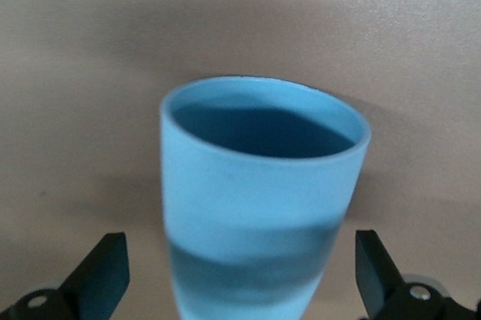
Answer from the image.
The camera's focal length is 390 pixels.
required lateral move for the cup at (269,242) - right
